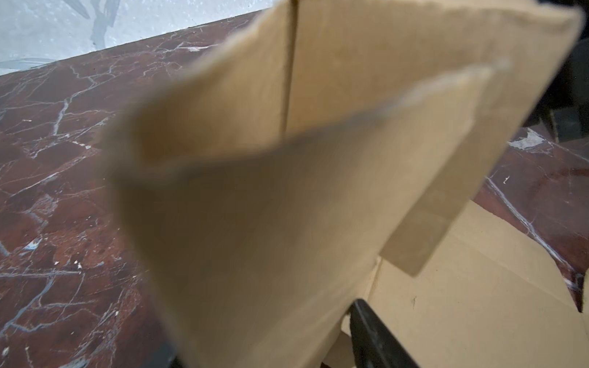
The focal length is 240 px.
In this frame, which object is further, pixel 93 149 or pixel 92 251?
pixel 93 149

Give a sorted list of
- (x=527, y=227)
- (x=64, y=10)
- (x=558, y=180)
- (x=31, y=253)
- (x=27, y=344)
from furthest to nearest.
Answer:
(x=64, y=10)
(x=558, y=180)
(x=527, y=227)
(x=31, y=253)
(x=27, y=344)

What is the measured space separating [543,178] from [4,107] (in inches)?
27.67

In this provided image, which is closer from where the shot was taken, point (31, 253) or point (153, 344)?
point (153, 344)

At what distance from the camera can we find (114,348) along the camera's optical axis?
0.549ft

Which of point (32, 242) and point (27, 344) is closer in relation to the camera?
point (27, 344)

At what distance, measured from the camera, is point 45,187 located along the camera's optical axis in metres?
0.242

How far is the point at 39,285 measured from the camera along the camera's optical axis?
0.613ft

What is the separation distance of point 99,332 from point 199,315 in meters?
0.202

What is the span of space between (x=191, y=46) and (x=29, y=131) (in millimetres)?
296

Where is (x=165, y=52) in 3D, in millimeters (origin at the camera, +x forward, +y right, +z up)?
(444, -246, 235)

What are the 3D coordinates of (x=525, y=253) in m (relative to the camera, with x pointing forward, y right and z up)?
(0.236, 0.208, -0.058)

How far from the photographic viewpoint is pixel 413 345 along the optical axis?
0.177 m

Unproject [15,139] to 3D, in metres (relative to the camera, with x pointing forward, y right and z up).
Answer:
(0.280, -0.343, 0.051)

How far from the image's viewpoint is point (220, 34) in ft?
1.677

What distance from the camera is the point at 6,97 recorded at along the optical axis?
1.073 feet

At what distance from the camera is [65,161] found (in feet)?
0.869

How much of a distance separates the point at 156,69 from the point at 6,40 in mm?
244

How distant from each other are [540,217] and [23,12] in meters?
0.764

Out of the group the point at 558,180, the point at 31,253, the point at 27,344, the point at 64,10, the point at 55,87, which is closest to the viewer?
the point at 27,344

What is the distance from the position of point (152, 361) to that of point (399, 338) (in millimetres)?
167

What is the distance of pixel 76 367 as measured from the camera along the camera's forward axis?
6.28 inches

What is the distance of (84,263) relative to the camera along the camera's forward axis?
20.0 cm
